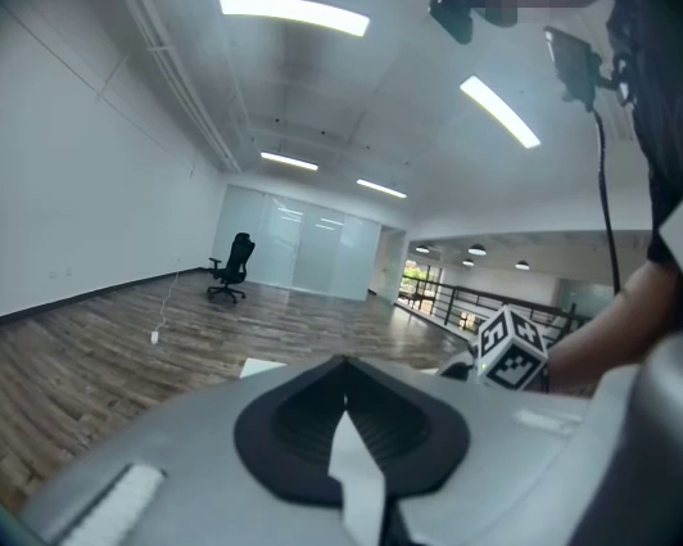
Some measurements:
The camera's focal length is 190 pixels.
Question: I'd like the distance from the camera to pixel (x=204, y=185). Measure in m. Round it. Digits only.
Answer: 3.3

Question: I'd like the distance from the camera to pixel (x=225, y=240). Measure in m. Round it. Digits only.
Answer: 4.1

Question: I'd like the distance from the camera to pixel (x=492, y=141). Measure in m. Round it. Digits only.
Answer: 2.3

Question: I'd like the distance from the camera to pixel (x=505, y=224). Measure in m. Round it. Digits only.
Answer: 2.7

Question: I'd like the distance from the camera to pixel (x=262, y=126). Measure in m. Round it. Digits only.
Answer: 3.2

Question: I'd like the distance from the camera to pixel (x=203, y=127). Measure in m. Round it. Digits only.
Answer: 2.1

